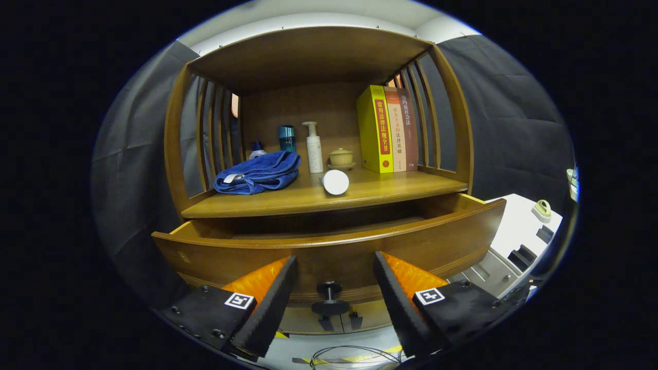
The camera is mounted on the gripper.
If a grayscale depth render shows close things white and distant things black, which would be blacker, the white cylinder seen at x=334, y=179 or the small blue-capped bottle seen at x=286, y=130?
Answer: the small blue-capped bottle
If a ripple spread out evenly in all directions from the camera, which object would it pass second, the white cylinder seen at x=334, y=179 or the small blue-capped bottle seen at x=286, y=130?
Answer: the small blue-capped bottle
